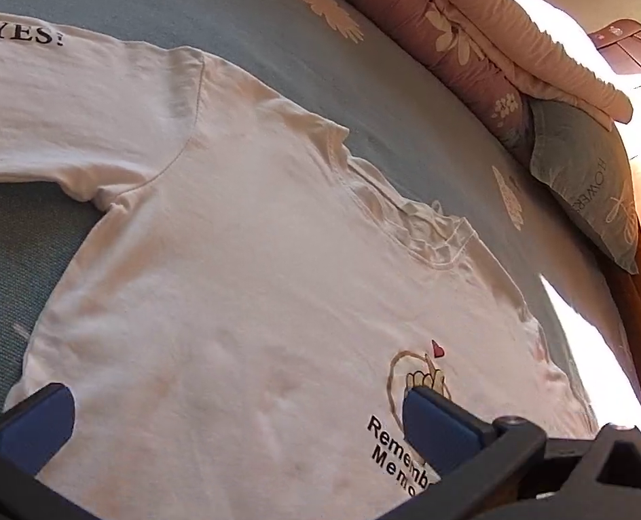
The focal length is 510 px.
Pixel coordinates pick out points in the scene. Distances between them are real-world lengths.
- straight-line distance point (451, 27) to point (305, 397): 80 cm
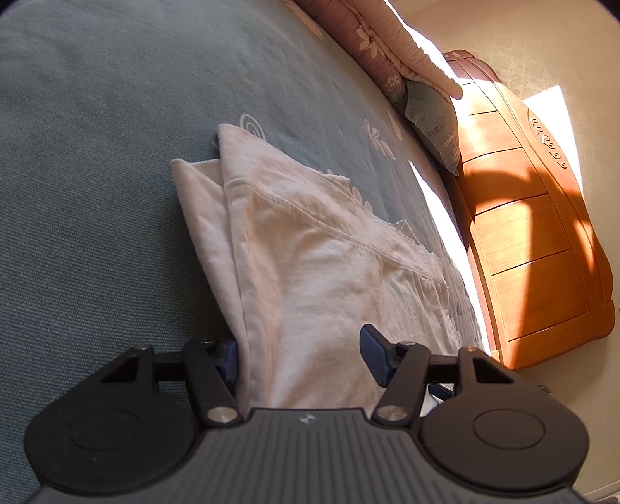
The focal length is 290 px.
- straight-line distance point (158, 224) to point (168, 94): 10 cm
